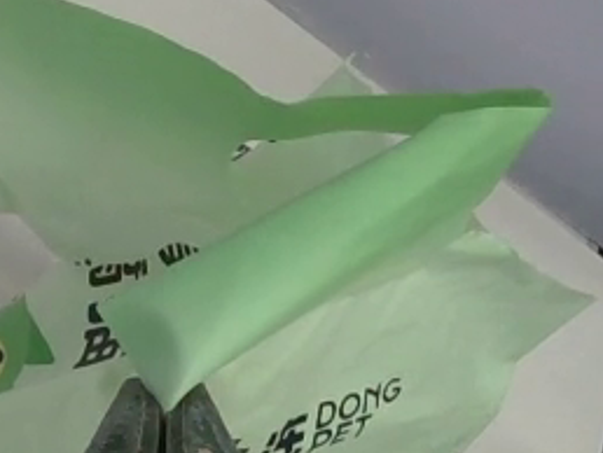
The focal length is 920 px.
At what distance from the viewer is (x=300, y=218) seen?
14.9 centimetres

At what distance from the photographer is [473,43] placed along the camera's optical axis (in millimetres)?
748

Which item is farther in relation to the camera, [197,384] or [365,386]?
[365,386]

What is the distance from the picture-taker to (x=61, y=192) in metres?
0.251

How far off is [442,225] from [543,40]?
1.941 feet

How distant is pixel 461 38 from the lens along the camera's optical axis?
74.8 centimetres

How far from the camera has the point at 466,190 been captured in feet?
0.554

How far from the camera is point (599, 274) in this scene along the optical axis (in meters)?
0.719

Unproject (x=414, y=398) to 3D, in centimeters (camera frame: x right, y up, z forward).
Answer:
(2.6, -4.1, 22.0)

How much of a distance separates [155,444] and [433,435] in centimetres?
13.2

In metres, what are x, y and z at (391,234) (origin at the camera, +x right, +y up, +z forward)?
(0.015, -0.002, 0.159)

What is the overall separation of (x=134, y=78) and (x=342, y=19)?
557 mm

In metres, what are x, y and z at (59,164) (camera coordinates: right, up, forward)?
(-0.068, 0.017, 0.252)

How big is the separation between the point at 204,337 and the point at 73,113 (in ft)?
0.437

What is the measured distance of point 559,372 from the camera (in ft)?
2.089

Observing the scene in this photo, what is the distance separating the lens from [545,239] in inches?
28.05

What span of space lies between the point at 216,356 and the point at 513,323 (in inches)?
4.44

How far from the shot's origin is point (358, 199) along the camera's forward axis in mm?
154

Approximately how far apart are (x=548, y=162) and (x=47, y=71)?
59.4 centimetres
